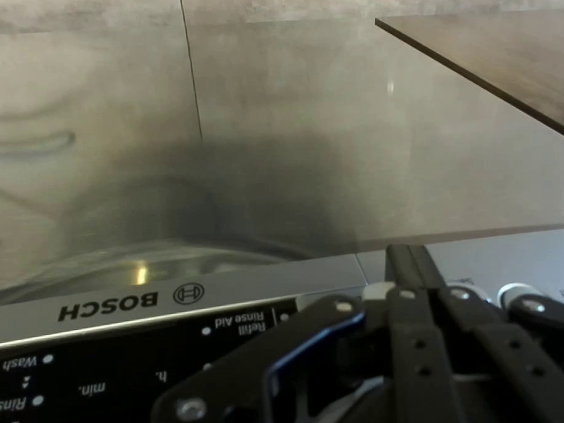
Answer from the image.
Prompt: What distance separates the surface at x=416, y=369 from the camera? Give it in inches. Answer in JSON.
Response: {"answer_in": 3.4}

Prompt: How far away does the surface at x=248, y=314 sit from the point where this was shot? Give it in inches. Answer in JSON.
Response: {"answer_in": 6.8}

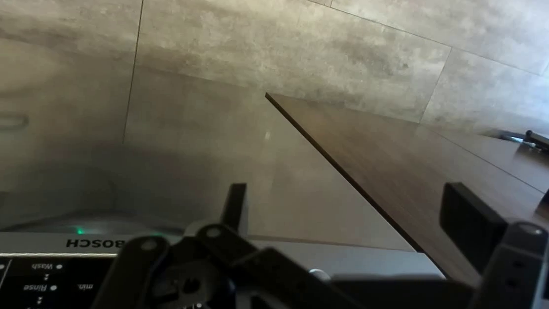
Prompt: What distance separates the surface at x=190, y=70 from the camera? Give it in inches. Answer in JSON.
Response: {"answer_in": 36.6}

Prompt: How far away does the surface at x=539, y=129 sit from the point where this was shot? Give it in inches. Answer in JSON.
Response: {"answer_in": 55.5}

